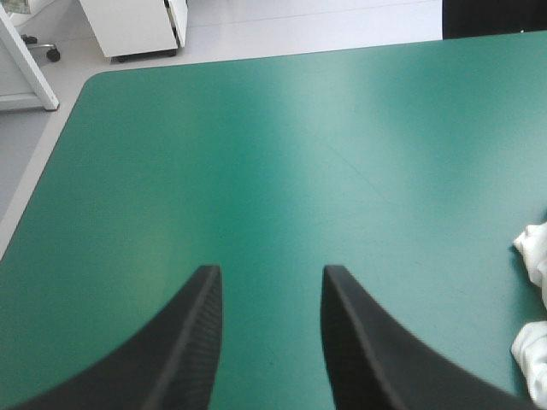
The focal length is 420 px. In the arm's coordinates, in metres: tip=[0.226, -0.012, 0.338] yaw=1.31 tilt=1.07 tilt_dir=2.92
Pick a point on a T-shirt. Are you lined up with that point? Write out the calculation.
T-shirt: at (535, 247)
Where the gripper would land if lowered straight down: below the image
Gap right in the image ≈ 0.233 m
Gap up in the image ≈ 0.163 m
Image right, in the arm's axes = (cos(yaw), sin(yaw)) = (cos(1.31), sin(1.31)) = (0.258, 0.966)
Image up, in the arm's axes = (-sin(yaw), cos(yaw)) = (-0.966, 0.258)
Move = gap right * image right + gap up * image up = 0.233 * (0.258, 0.966) + 0.163 * (-0.966, 0.258) = (-0.097, 0.267) m
Target = tip + move = (0.226, -0.012) + (-0.097, 0.267) = (0.129, 0.255) m
Length of the move = sqrt((-0.097)^2 + 0.267^2) = 0.284 m
Lined up (within 0.02 m)? 0.284 >= 0.02, so no
